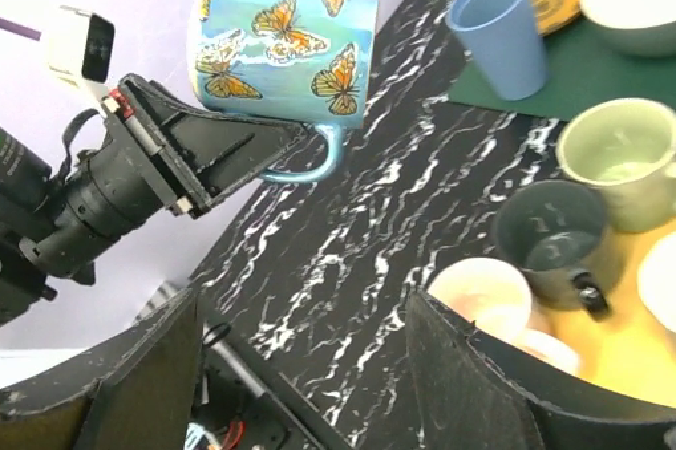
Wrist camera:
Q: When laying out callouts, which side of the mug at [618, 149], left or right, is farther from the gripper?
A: right
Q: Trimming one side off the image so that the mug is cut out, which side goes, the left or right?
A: right
